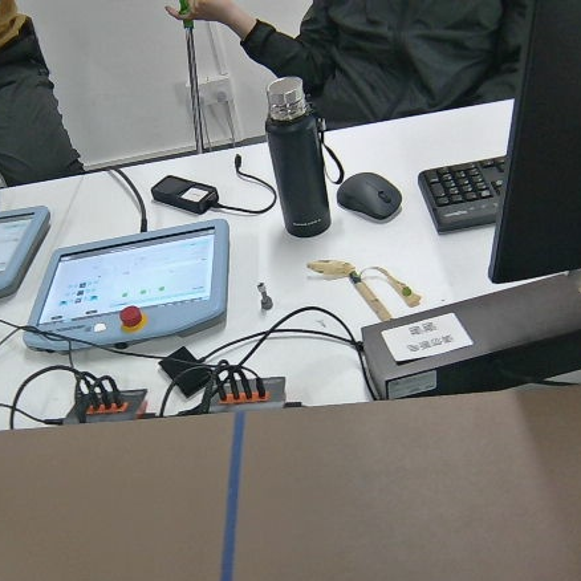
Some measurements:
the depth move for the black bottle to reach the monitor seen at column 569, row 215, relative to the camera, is closer
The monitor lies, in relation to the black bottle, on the right side of it in the image.
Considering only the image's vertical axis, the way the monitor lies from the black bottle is down.
